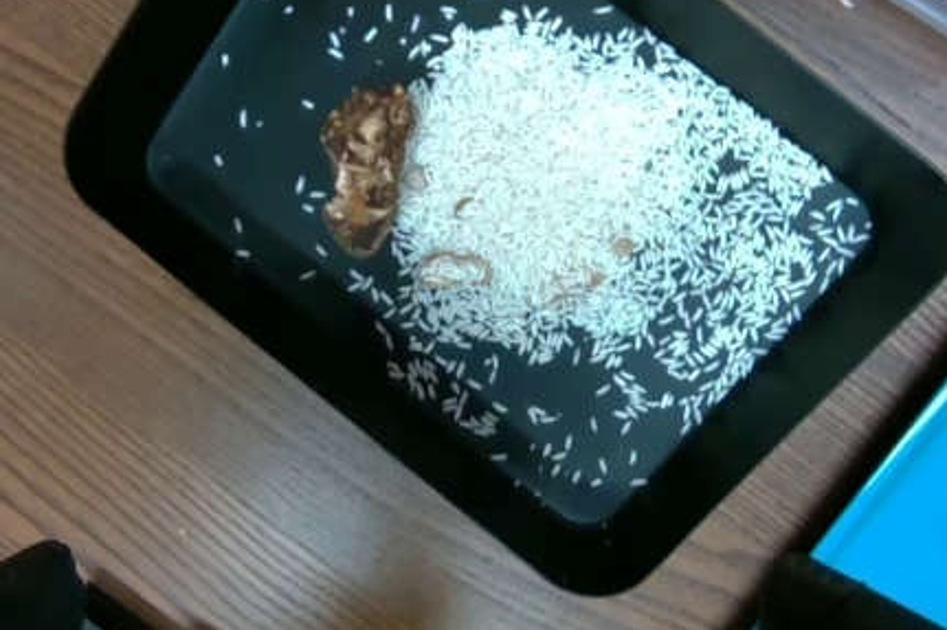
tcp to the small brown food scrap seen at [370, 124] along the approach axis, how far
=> I'd say 0.19 metres.
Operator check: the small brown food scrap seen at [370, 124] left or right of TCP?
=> I'd say left.
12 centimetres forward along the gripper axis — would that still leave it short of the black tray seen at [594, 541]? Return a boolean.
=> True
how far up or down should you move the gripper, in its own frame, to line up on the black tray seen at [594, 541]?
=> You'd move 0.13 metres down.
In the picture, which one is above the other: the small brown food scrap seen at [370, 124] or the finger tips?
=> In the picture, the small brown food scrap seen at [370, 124] is above the finger tips.
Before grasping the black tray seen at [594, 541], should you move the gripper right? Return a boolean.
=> True
